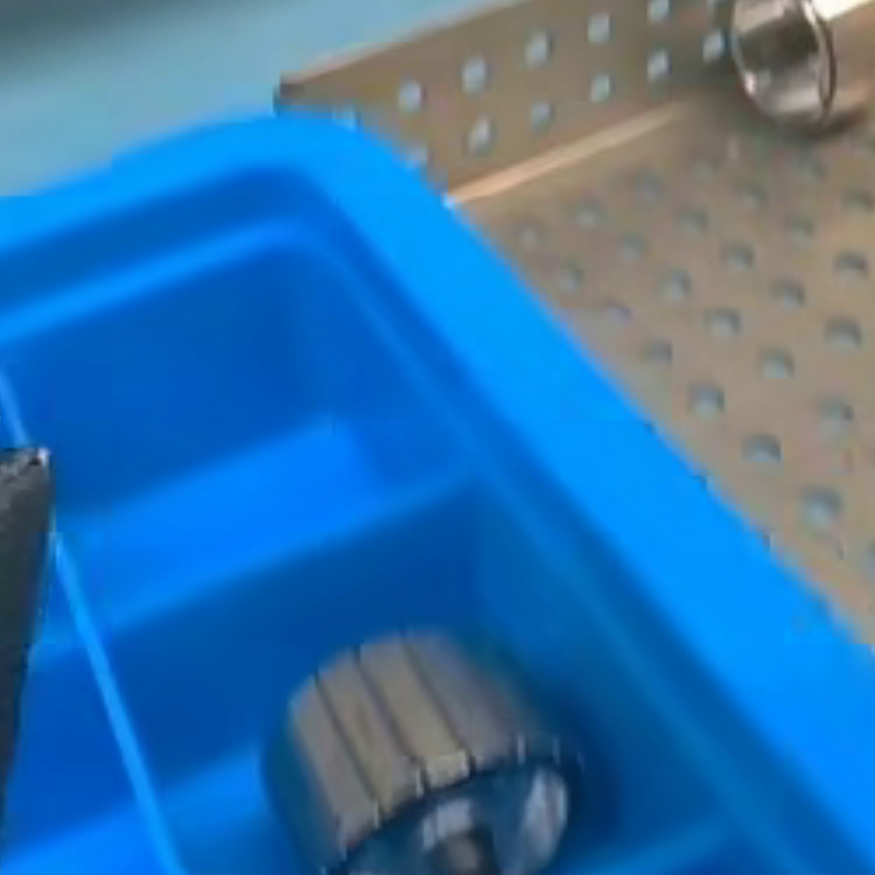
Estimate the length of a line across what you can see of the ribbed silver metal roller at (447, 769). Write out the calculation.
True size: about 3.1 cm
Edges: (295, 842), (548, 721)
Apparent size = sqrt((548 - 295)^2 + (842 - 721)^2) = 280 px
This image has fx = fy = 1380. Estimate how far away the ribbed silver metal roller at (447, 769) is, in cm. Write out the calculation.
Depth = focal length * true size / apparent size = 1380 * 3.1 / 280 = 15.3 cm
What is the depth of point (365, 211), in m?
0.20
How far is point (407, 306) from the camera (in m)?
0.18
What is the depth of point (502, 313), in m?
0.18
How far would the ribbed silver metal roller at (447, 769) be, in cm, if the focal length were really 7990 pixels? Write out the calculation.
Depth = focal length * true size / apparent size = 7990 * 3.1 / 280 = 88.5 cm
